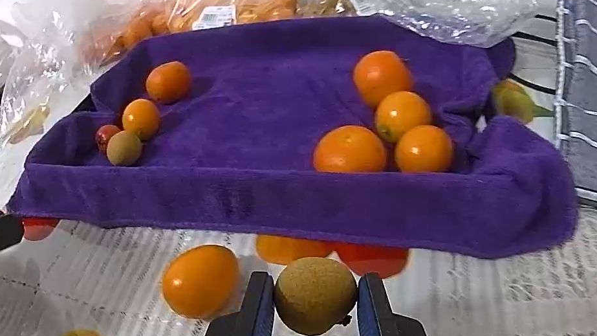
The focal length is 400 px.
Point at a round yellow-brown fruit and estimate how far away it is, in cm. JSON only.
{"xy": [315, 295], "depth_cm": 11.1}
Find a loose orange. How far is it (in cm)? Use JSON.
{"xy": [199, 281], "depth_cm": 17.5}
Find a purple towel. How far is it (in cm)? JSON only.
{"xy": [294, 195], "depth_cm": 19.7}
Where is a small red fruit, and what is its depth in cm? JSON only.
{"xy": [107, 134], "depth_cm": 28.0}
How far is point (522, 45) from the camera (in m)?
0.325
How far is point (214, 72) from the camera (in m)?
0.362
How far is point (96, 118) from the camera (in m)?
0.302
